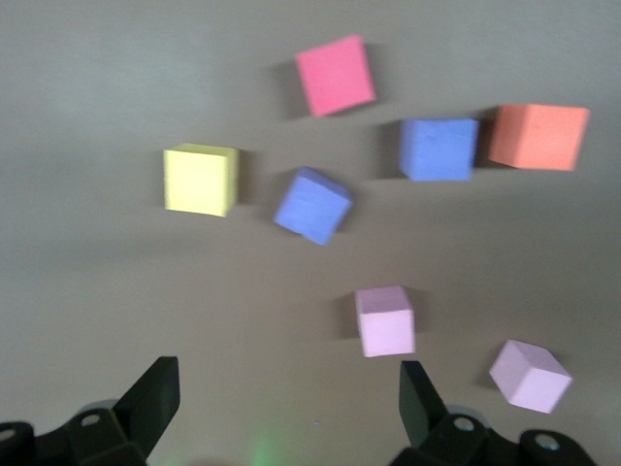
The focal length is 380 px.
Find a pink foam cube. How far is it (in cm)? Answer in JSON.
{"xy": [384, 310], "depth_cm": 45.4}
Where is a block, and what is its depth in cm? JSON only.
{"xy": [531, 379], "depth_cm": 48.2}
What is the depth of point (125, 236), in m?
0.472
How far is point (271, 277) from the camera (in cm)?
49.3
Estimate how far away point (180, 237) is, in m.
0.473
